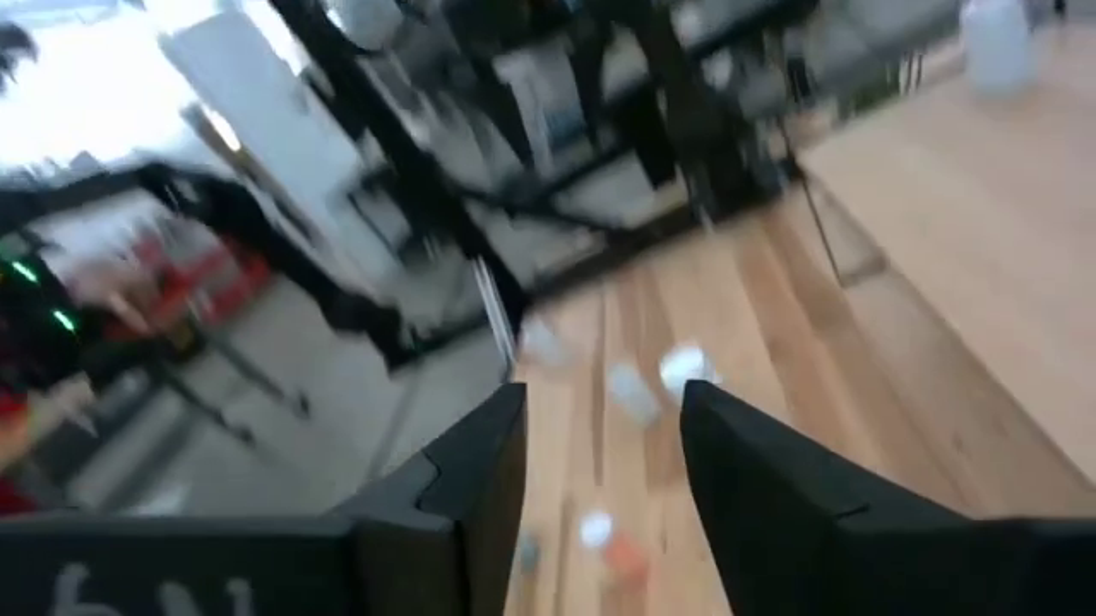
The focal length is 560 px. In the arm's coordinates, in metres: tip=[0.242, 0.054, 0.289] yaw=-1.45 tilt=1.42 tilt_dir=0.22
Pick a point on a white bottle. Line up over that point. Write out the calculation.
White bottle: pixel (995, 26)
Spot straight below the gripper: below the image
Offset right in the image ≈ 0.270 m
Offset up in the image ≈ 0.337 m
Image right, in the arm's axes = (cos(yaw), sin(yaw)) = (cos(-1.45), sin(-1.45)) = (0.121, -0.993)
Image up, in the arm's axes = (-sin(yaw), cos(yaw)) = (0.993, 0.121)
Move = offset right × image right + offset up × image up = 0.270 × (0.121, -0.993) + 0.337 × (0.993, 0.121) = (0.367, -0.227) m
Goal = tip + move = (0.242, 0.054) + (0.367, -0.227) = (0.609, -0.173) m
Length of the move = √(0.367² + (-0.227)²) = 0.432 m
Lined up already (within 0.02 m)? 0.432 ≥ 0.02, so no
